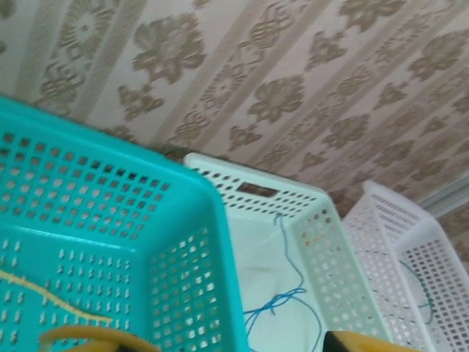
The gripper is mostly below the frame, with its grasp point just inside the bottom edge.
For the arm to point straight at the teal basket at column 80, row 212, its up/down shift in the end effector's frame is 6 centimetres down.
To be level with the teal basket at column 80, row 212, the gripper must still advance 22 centimetres.
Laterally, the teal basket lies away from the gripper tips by 13 centimetres left.
